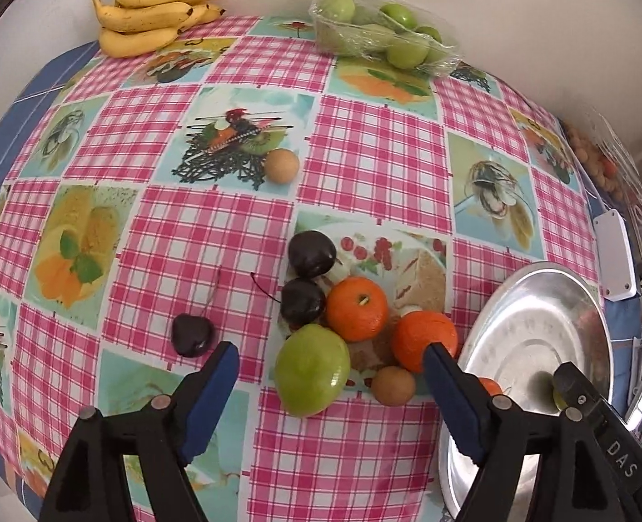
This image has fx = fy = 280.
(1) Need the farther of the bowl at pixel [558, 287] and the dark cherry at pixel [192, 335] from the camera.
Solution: bowl
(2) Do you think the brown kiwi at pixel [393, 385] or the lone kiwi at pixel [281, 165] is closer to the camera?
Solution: brown kiwi
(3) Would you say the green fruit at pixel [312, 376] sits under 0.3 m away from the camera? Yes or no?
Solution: Yes.
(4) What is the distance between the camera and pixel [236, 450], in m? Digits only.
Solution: 0.140
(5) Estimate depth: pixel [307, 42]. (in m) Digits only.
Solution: 0.273
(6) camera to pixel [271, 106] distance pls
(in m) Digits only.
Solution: 0.224
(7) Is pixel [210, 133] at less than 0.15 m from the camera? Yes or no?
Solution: No.
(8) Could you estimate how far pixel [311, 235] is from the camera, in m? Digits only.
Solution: 0.170
